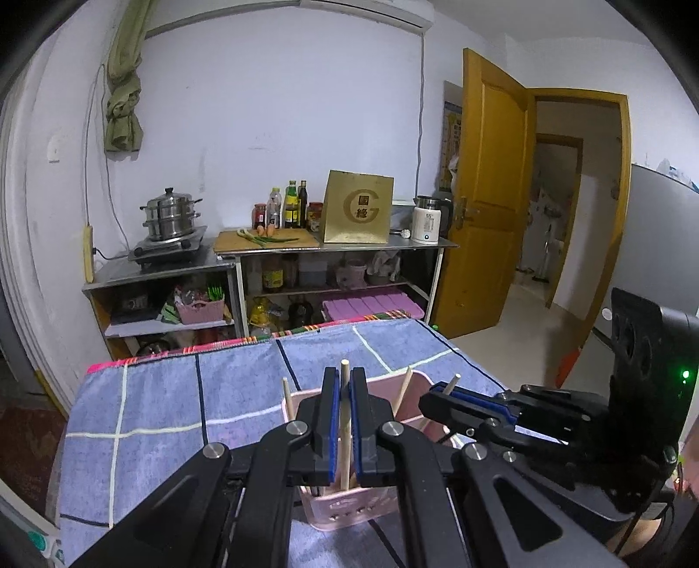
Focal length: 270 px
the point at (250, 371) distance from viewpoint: 43.5 centimeters.
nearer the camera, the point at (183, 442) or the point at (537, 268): The point at (183, 442).
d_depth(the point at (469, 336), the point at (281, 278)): 42.6 centimeters.
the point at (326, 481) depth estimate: 6.9 centimeters.
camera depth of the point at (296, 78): 106.2 centimeters.
